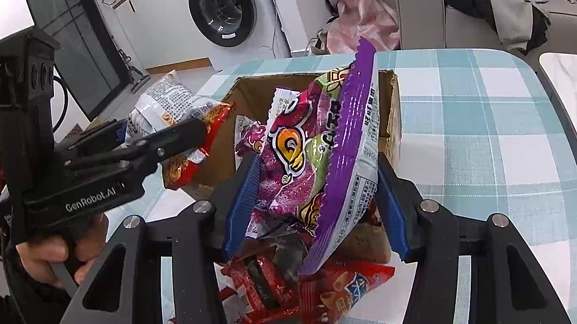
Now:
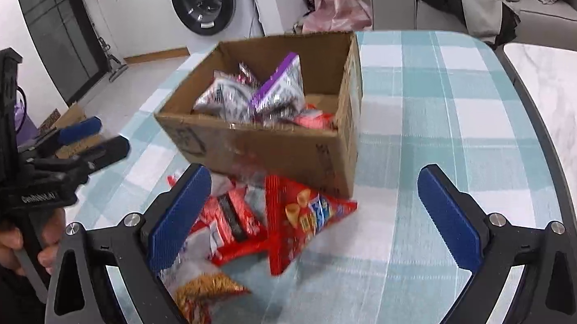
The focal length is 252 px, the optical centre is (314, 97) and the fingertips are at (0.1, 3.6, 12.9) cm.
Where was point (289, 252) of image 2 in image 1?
out of view
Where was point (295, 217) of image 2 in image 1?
[330, 301]
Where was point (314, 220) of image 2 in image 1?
[350, 299]
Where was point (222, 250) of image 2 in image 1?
[251, 315]
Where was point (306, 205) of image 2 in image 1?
[342, 289]
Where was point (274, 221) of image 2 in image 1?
[308, 305]
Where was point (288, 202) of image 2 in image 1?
[324, 290]
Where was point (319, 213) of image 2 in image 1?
[356, 291]
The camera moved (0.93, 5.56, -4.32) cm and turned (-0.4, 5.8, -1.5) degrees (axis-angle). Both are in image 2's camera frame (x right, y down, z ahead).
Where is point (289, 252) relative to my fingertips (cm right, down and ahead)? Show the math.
In image 1: out of view, so can't triangulate
Depth ≈ 18.6 cm
Right of the camera ≈ -2.1 cm
Down from the camera ≈ 13.4 cm
Offset = (right, down, depth) - fingertips = (-2.1, 13.4, 18.6) - (0.1, 3.6, 12.9) = (-2.2, 9.8, 5.7) cm
Would closing now pinch that exact spot? no
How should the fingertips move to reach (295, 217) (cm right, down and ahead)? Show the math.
In image 1: (330, 301)
Lens distortion: too large to triangulate
Depth ≈ 19.0 cm
Right of the camera ≈ -1.5 cm
Down from the camera ≈ 9.8 cm
Offset = (right, down, depth) - fingertips = (-1.5, 9.8, 19.0) - (0.1, 3.6, 12.9) = (-1.6, 6.2, 6.1) cm
Would closing now pinch that exact spot? no
